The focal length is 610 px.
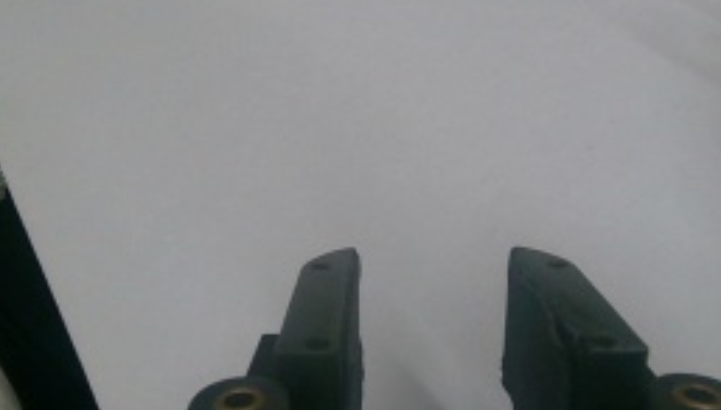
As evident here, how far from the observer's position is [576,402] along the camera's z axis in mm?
69

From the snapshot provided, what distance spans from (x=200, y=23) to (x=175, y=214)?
0.095m

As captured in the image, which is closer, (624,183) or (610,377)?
(610,377)

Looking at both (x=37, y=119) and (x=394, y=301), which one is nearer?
(x=394, y=301)

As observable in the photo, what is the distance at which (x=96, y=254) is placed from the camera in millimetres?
168

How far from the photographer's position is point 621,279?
140 millimetres

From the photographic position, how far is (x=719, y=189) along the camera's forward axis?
0.153 meters

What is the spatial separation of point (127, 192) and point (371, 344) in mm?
91

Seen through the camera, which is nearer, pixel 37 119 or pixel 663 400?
pixel 663 400

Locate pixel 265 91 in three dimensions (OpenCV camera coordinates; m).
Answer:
(-0.031, -0.037, 0.204)

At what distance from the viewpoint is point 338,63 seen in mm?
209

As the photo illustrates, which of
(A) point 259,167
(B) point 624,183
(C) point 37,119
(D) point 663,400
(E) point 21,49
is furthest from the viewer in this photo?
(E) point 21,49

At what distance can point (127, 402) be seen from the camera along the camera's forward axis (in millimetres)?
137

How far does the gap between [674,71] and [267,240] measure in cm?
13.2

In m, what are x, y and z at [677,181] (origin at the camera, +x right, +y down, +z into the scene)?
(0.083, -0.006, 0.157)

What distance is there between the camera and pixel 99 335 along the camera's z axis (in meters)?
0.150

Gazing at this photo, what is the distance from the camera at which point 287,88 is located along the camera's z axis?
20.4cm

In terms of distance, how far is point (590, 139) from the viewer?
0.561 feet

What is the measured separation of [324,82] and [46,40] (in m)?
0.119

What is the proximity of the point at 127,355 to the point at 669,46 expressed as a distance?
0.182 metres

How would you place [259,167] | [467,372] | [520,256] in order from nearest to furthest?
[520,256] → [467,372] → [259,167]

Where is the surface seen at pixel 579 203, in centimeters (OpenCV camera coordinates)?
(5.7, 0.0, 15.7)
